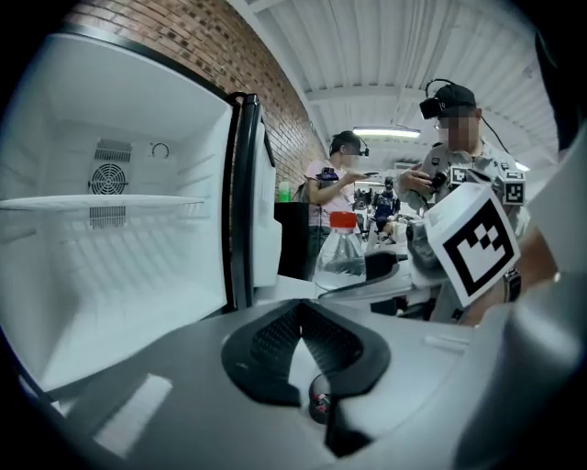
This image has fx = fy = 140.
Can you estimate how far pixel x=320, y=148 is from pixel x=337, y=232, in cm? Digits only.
283.9
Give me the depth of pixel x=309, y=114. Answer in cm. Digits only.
170.4
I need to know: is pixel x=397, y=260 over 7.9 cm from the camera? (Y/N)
Y.
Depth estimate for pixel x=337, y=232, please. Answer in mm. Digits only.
151
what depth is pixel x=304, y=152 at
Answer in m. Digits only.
1.662
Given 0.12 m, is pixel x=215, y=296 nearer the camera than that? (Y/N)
N.
